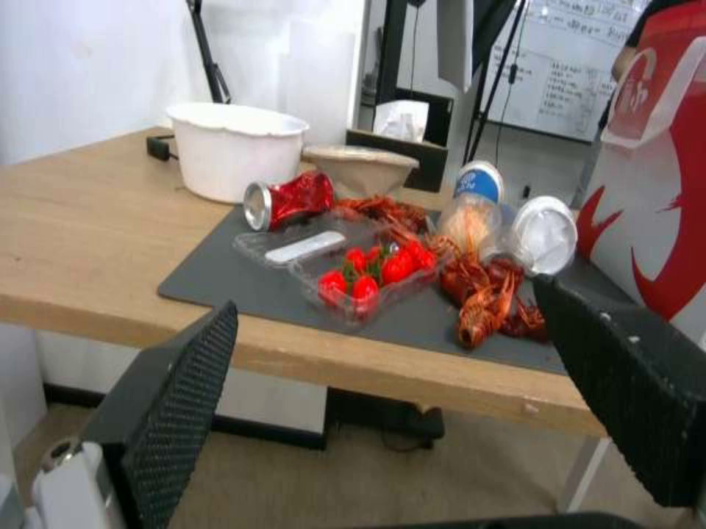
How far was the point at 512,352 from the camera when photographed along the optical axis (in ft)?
1.119

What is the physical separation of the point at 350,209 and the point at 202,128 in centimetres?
22.4

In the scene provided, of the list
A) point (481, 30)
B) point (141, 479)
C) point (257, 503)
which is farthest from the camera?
point (481, 30)

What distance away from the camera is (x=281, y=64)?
31.74 inches

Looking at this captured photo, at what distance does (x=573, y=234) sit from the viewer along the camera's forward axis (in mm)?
467

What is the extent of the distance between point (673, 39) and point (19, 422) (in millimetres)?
1591

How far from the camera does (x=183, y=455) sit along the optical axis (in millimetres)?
93

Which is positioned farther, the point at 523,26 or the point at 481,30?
the point at 523,26

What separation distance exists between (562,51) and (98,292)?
287.8cm

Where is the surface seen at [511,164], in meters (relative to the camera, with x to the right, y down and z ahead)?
(1.260, -0.680, 2.895)

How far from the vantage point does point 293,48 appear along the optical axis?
2.549 ft

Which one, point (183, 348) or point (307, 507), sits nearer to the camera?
point (183, 348)

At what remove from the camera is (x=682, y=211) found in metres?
0.421

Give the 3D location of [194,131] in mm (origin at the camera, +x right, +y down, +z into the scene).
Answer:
(-222, -149, 484)

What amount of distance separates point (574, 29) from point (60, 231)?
289.6 centimetres

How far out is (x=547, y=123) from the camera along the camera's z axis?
100.44 inches

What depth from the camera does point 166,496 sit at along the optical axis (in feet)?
0.280

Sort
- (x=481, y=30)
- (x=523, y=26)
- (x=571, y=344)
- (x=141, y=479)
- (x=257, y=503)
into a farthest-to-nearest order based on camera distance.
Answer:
(x=523, y=26), (x=481, y=30), (x=257, y=503), (x=571, y=344), (x=141, y=479)

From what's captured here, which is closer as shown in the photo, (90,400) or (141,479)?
(141,479)

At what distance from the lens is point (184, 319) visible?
11.87 inches

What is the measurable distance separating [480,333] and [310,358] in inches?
6.03

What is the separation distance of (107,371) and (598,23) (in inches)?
119.91

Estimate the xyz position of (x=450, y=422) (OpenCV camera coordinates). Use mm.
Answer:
(359, 421, 1370)
